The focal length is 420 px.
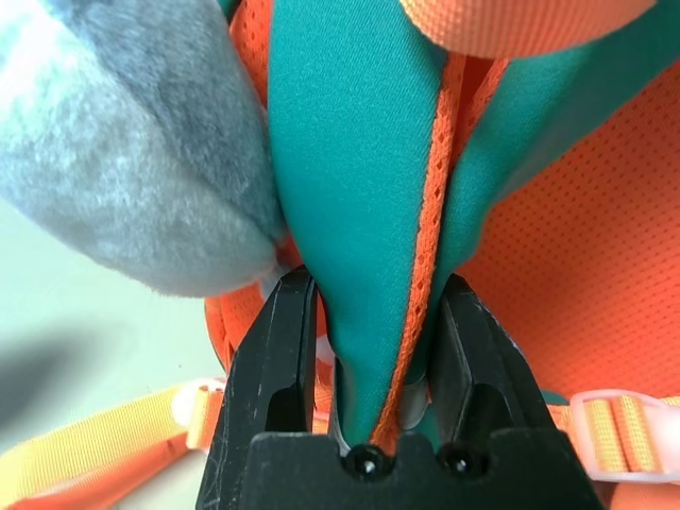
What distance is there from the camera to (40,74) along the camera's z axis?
0.085 meters

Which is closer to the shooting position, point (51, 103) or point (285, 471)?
point (285, 471)

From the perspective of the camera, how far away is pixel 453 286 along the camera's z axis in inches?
4.23

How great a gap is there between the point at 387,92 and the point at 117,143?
0.187 ft

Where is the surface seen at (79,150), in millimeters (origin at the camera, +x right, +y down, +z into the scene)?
(-53, -21, 86)

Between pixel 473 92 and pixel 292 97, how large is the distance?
0.122 ft

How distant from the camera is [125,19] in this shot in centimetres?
8.4

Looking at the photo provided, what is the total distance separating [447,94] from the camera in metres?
0.077

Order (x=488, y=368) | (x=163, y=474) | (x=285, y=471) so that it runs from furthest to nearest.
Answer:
(x=163, y=474)
(x=488, y=368)
(x=285, y=471)

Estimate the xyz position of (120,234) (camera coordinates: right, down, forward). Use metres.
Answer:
(-0.048, -0.004, 0.094)

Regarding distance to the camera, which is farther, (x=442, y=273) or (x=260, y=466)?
(x=442, y=273)

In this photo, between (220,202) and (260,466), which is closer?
(260,466)

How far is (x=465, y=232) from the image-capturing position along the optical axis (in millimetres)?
93

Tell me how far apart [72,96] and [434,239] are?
3.14 inches

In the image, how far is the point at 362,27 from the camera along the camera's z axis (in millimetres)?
77

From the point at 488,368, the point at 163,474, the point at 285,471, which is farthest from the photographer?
the point at 163,474

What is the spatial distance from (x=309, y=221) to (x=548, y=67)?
5.9cm

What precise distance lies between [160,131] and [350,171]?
0.041 m

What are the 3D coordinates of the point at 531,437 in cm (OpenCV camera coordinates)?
(3.1, 2.9, 6.5)

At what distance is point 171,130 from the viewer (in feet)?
0.291

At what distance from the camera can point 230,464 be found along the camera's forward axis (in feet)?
0.220

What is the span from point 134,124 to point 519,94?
7.6cm

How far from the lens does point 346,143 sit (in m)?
0.088
